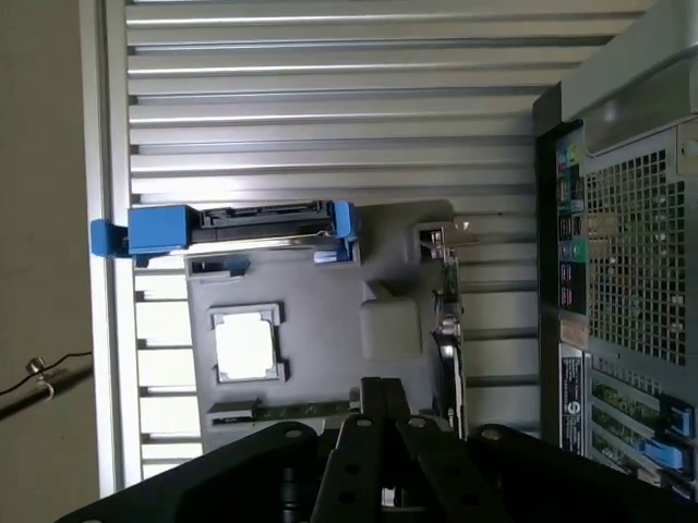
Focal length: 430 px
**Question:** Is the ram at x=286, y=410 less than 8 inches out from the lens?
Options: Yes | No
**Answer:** No

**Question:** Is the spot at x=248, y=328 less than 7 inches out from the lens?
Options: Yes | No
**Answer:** No

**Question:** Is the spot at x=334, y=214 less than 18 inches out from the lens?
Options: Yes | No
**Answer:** Yes

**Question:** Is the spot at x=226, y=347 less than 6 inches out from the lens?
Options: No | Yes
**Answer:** No

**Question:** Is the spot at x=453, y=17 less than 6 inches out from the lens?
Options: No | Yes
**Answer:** No

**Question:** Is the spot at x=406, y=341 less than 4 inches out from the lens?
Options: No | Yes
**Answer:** No

